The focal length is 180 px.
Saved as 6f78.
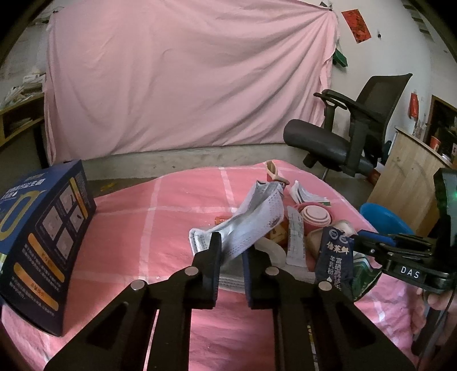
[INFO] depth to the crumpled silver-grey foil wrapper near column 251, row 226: 105 millimetres
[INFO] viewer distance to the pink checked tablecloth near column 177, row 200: 223 millimetres
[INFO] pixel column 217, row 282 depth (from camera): 79 millimetres
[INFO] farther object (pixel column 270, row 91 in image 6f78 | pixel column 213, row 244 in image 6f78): pixel column 270, row 91 in image 6f78
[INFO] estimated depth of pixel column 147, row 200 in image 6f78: 215 millimetres
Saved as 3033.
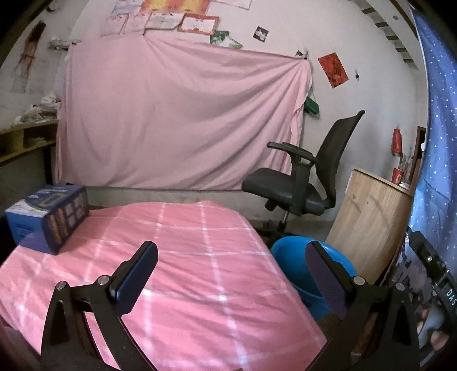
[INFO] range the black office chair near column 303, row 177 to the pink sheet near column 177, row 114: 885 millimetres
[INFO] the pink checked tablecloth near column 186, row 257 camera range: 283 millimetres
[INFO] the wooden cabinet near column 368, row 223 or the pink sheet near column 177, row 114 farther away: the pink sheet
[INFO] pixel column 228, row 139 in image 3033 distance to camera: 1187 millimetres
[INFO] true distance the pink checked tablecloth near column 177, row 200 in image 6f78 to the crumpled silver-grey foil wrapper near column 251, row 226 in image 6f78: 144 millimetres
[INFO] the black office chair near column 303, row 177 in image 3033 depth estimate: 658 millimetres
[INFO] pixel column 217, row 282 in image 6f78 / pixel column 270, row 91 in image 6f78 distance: 1093 millimetres
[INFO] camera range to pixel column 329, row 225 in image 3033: 1649 millimetres
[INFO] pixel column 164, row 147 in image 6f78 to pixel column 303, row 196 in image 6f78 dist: 941 millimetres
